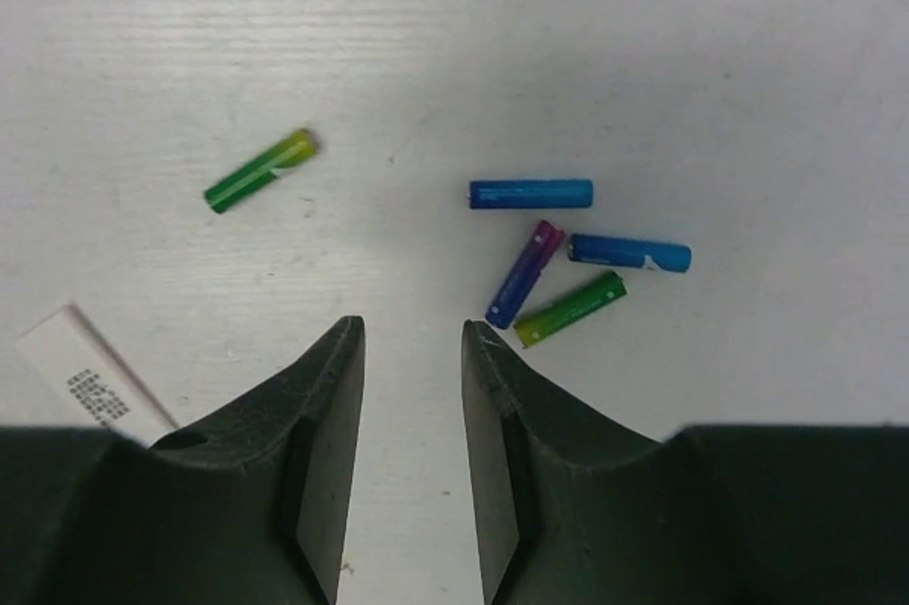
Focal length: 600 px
[request] Reading the photo as a north-up map, which of the blue battery near column 504, row 192 or the green battery near column 608, row 288 would you reach first when walking in from its northern edge?
[reply] the blue battery
[request] Suppose the image is cut down the middle and the two halves trade places. Would the green battery near column 608, row 288 then sit in the left-hand half?
[reply] yes
